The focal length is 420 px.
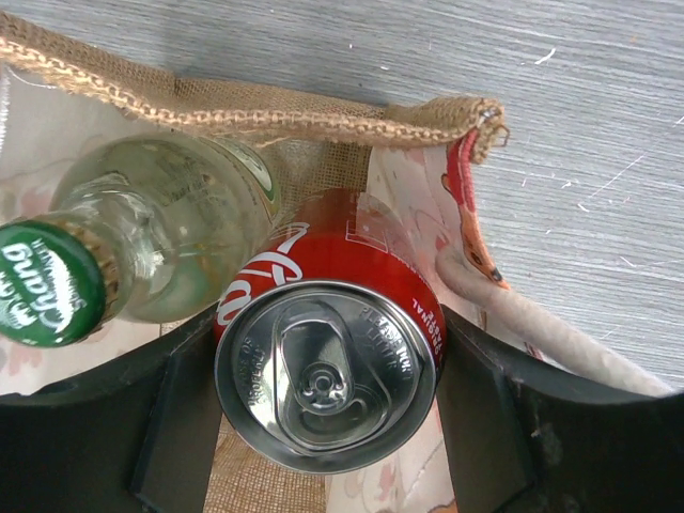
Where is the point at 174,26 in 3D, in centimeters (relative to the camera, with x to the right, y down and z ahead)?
(-8.6, -12.5, 22.1)

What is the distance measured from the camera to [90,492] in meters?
0.067

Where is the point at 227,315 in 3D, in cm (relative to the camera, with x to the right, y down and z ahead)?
(-2.6, 1.3, 10.2)

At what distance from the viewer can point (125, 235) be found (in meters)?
0.095

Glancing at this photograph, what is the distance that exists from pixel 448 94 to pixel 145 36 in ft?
0.547

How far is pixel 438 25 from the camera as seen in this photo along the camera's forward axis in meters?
0.223

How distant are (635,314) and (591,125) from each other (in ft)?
0.411

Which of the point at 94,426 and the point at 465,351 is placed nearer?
the point at 94,426

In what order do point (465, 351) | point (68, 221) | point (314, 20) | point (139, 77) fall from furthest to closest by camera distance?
point (314, 20)
point (139, 77)
point (465, 351)
point (68, 221)

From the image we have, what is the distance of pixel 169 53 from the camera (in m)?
0.225

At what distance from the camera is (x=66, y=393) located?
0.071 meters

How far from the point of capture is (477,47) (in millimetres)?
227

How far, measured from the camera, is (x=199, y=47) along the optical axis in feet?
0.736

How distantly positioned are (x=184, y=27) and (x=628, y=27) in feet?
0.785

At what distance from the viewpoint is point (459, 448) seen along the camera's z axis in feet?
0.367

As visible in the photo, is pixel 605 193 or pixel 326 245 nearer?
pixel 326 245

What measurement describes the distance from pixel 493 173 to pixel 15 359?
9.67 inches
